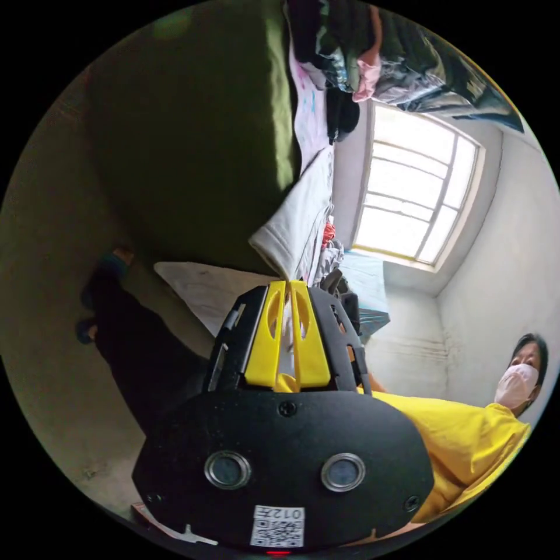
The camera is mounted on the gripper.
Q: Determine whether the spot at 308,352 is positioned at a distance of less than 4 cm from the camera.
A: No
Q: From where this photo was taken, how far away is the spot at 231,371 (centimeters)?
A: 6.3 cm from the camera.
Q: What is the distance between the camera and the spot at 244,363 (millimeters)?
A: Its depth is about 68 mm.
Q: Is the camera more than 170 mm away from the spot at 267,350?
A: No
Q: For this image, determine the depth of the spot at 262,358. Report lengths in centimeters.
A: Its depth is about 7.1 cm.
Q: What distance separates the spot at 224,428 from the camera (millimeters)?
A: Looks like 40 mm.
